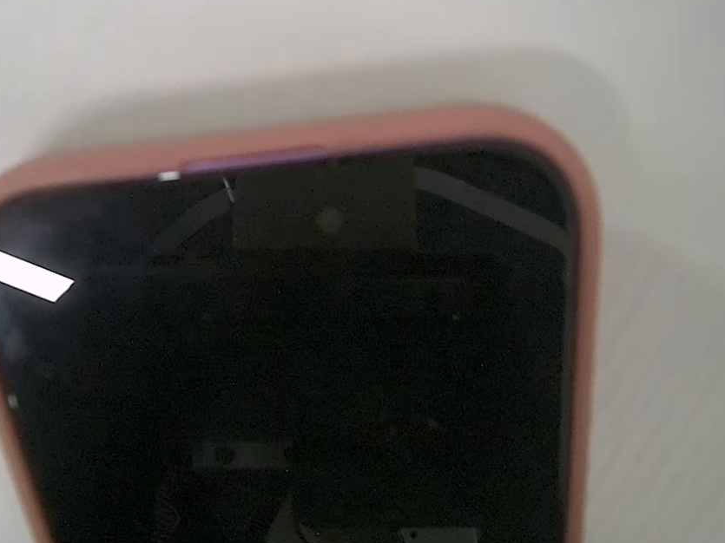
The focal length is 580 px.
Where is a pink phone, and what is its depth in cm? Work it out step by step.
Location: (278, 328)
Edges: (4, 450), (585, 450)
Span in pixels = 585 - 4 = 581 px
Actual span ~ 7.7 cm
Depth = focal length * actual span / span in pixels = 580 * 7.7 / 581 = 7.7 cm
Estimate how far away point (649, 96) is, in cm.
7.2
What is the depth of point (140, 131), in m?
0.071
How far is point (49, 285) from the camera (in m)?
0.070
